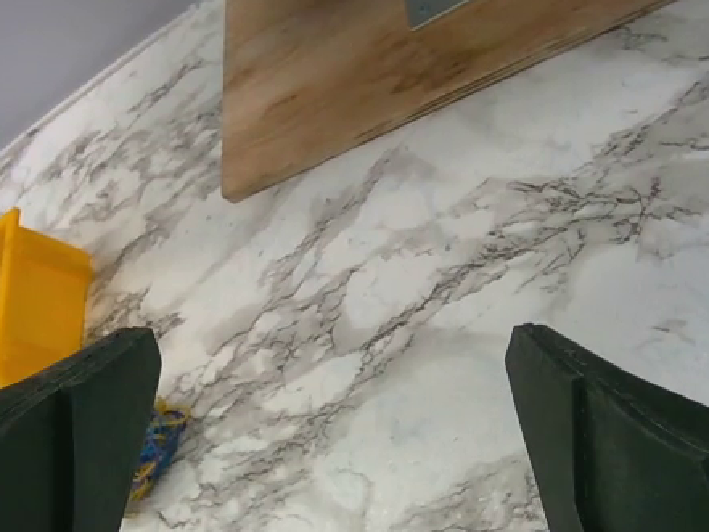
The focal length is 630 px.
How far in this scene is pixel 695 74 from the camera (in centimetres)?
31.6

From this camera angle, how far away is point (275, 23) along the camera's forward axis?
0.510 metres

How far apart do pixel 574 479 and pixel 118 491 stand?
87 millimetres

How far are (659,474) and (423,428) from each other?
0.262 metres

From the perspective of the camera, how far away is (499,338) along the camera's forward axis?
0.327 metres

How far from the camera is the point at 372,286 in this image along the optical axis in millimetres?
383

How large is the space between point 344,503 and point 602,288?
177mm

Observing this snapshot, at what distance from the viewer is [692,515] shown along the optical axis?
2.78 inches

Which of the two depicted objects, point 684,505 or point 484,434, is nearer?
point 684,505

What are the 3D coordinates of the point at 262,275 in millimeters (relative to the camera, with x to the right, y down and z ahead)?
(-63, 7, 437)

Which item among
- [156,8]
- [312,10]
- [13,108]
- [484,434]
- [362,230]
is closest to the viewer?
[484,434]

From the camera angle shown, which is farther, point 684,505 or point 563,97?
point 563,97

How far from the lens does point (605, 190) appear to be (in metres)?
0.321

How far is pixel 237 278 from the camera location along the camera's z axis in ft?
1.478

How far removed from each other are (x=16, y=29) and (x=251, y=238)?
1.278ft

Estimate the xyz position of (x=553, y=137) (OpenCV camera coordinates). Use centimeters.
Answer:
(11.1, -7.1, 34.9)

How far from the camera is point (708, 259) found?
28.3 cm

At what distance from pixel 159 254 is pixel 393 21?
255mm

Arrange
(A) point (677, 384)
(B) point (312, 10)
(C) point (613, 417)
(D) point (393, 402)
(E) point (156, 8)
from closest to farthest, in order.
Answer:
(C) point (613, 417) → (A) point (677, 384) → (D) point (393, 402) → (B) point (312, 10) → (E) point (156, 8)

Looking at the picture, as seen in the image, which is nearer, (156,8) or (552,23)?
(552,23)

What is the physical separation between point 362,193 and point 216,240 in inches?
5.15

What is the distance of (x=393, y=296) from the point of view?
0.372 metres

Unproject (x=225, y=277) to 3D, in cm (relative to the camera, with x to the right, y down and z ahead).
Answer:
(-9.3, 0.8, 45.8)
